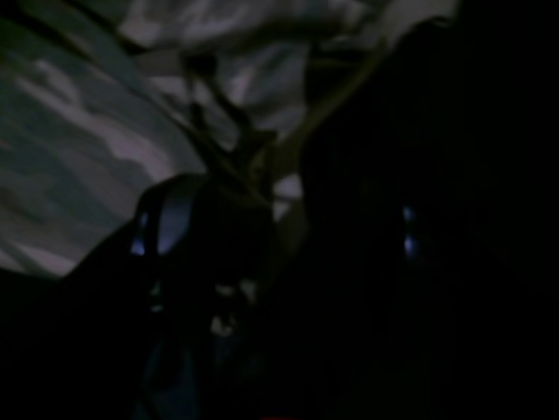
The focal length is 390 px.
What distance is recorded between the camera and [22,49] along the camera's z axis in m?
0.159

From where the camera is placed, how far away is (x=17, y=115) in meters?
0.163

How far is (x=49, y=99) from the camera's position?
0.164 m

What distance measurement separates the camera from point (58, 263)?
0.183 metres

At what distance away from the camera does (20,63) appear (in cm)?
16.0

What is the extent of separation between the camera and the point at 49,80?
0.532 ft

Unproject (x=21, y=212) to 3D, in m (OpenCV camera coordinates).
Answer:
(-0.117, 0.001, 0.176)

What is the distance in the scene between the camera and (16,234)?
177 mm

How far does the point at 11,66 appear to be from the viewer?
0.523 ft

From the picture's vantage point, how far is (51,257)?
0.182 meters
